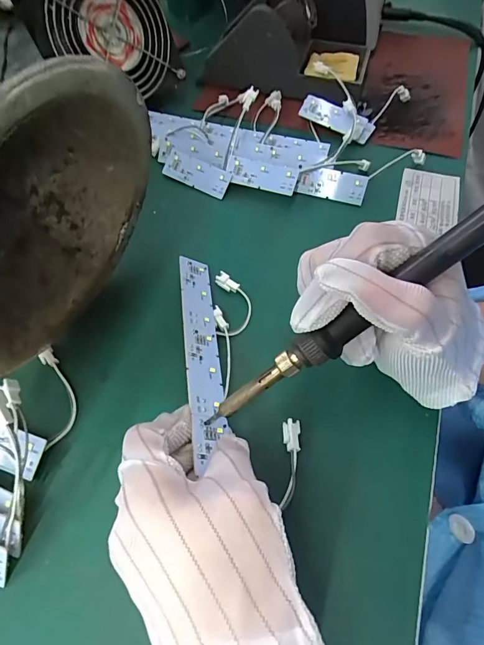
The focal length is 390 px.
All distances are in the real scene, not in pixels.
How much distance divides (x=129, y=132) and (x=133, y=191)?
4.6 centimetres

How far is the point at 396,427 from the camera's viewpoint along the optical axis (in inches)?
9.60

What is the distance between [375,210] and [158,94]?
0.257 meters

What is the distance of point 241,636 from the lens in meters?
0.130

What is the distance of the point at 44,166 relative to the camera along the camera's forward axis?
25.6 cm

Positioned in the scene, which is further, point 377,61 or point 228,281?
point 377,61

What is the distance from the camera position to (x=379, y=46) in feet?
1.577

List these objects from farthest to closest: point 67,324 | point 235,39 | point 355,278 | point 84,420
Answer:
1. point 235,39
2. point 67,324
3. point 84,420
4. point 355,278

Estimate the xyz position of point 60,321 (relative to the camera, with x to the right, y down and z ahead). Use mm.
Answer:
(-127, -1, 275)

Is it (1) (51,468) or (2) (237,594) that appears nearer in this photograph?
(2) (237,594)

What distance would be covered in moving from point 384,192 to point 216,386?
0.235 meters

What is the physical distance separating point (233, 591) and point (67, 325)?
0.690 feet

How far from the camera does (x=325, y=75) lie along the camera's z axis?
1.352ft

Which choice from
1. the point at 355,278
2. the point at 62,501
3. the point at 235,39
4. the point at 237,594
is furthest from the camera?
the point at 235,39

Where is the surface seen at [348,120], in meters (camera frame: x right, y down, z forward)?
(0.103, -0.194, 0.376)

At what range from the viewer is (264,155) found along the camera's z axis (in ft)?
1.185

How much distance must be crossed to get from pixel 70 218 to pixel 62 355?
0.320 feet

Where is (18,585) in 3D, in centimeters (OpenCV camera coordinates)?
(-11.9, 14.0, 20.9)

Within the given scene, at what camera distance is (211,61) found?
406mm

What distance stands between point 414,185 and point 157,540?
13.89 inches

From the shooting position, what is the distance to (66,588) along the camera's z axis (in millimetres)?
208

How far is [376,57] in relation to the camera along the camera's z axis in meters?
0.483
